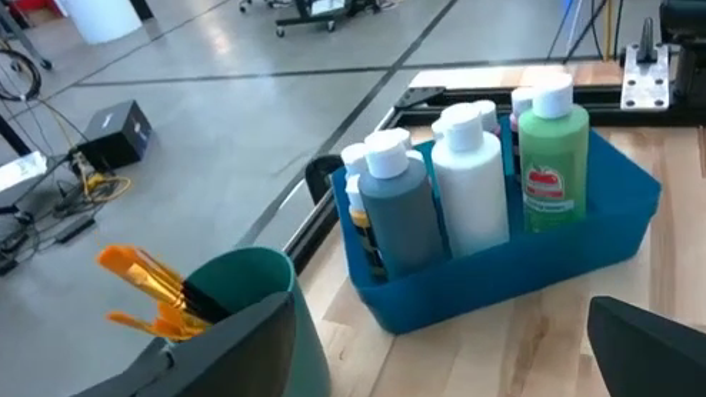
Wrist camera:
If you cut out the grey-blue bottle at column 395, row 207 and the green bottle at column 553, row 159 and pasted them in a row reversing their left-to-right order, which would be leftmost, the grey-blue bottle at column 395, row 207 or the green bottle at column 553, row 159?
the green bottle
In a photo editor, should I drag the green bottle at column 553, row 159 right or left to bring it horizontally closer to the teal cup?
left
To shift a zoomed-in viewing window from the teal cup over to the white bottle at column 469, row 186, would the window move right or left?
right
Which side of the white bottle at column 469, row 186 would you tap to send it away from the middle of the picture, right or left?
left
